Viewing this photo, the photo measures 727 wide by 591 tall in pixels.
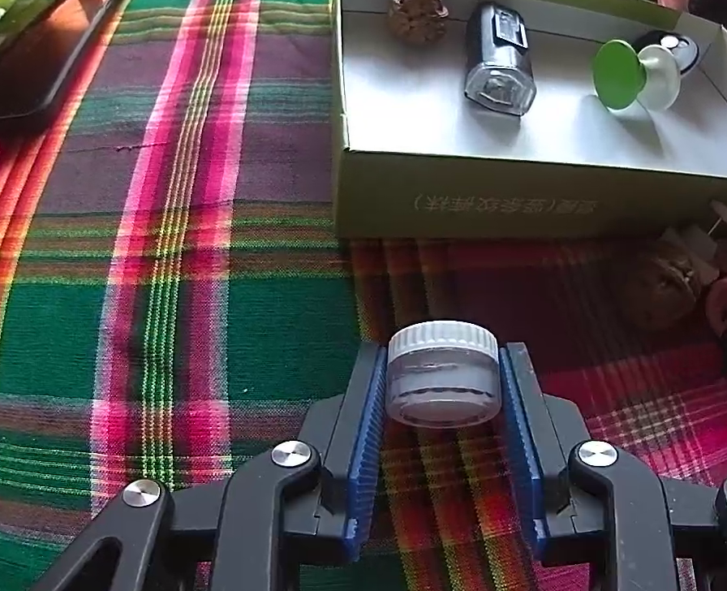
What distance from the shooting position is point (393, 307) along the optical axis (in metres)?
0.142

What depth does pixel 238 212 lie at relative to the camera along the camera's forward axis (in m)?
0.153

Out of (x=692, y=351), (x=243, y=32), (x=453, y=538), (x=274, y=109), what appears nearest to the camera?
(x=453, y=538)

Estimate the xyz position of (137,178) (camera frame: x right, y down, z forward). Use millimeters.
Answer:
(-80, -38, 158)

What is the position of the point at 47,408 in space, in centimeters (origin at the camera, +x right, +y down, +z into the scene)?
(-8.8, 3.3, 11.6)

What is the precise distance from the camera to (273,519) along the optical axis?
0.231ft

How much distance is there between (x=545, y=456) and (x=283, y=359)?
0.247ft

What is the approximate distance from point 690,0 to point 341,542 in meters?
0.376

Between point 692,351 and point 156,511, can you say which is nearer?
point 156,511

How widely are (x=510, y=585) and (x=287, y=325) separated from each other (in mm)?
90

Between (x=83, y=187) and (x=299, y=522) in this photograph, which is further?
(x=83, y=187)

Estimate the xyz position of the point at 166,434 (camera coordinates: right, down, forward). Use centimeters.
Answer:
(-5.1, 3.6, 11.9)

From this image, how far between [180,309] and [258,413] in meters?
0.037

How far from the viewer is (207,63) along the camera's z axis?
0.194 metres

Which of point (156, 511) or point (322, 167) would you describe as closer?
point (156, 511)

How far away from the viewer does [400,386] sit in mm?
111

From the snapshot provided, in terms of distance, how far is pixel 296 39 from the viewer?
0.675 ft

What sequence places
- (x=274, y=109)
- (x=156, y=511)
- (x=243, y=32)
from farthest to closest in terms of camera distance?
(x=243, y=32) → (x=274, y=109) → (x=156, y=511)

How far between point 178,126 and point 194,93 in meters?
0.020

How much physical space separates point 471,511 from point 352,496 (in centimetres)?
5.1

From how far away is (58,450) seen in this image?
4.40 inches

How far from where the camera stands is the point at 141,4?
8.47 inches

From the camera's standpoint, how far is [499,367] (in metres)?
0.111
